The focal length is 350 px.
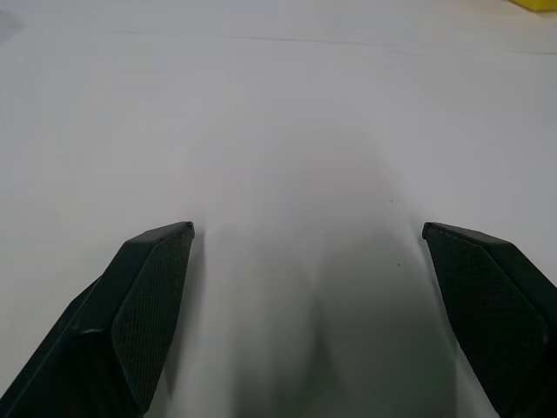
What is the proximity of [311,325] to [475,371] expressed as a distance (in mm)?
39

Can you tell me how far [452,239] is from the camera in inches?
3.40

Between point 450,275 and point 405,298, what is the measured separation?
0.054 feet

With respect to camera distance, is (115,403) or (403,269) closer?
(115,403)

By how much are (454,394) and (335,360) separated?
29 mm

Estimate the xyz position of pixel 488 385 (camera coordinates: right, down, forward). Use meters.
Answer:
(0.043, 0.036, 0.069)

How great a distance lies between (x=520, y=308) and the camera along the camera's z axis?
6.1 cm

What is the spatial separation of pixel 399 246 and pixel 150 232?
3.00 inches

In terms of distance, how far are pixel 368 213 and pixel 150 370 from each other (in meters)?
0.085

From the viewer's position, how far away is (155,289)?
0.234 feet

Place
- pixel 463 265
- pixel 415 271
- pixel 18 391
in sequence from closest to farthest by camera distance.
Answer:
pixel 18 391 → pixel 463 265 → pixel 415 271

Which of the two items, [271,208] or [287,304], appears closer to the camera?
[287,304]

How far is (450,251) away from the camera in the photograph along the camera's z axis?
87 millimetres

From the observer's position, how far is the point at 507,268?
2.63 inches

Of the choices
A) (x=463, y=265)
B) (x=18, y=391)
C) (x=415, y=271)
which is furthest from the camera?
(x=415, y=271)

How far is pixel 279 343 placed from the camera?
90mm

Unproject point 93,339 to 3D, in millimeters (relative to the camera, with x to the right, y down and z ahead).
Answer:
(-30, 21, 55)

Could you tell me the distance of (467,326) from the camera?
7.7 cm

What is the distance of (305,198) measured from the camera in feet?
0.417

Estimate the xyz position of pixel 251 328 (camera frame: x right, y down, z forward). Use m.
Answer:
(-0.007, 0.032, 0.092)

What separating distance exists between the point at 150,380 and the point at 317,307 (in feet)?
0.153

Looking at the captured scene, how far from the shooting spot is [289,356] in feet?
0.287

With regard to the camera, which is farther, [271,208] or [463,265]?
[271,208]
